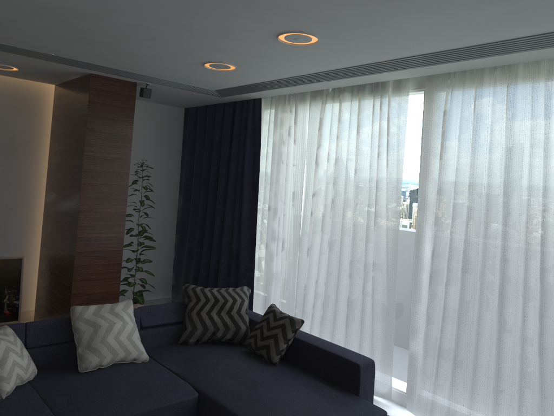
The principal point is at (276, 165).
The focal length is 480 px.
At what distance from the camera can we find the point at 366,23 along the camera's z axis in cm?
256

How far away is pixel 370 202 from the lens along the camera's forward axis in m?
4.02

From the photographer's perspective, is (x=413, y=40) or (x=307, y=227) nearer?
(x=413, y=40)

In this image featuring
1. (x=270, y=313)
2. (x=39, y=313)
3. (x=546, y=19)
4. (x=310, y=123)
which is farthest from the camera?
(x=39, y=313)

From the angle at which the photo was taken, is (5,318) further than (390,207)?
Yes

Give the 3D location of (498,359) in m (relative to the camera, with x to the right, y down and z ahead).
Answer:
(1.42, 1.25, 3.07)

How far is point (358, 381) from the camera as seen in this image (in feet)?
10.5

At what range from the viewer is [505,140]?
10.4 feet

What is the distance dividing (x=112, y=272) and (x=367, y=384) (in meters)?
2.61

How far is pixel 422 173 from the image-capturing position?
3.63m

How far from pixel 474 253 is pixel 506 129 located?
862 millimetres

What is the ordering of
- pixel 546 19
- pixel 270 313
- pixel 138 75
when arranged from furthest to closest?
pixel 138 75 → pixel 270 313 → pixel 546 19

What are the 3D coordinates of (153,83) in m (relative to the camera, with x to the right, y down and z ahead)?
(-1.20, -0.80, 4.64)

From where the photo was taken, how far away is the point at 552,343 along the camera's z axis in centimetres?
289

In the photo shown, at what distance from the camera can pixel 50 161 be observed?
16.7 ft

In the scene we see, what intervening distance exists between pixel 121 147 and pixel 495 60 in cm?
332

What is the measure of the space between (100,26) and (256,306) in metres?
3.25

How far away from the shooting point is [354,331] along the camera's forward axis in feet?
13.3

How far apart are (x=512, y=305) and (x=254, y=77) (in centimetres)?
259

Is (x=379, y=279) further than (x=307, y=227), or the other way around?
(x=307, y=227)

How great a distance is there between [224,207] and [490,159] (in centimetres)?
309

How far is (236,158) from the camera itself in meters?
5.36

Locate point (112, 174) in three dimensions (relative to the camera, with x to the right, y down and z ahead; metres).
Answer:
(-1.57, 0.08, 4.56)
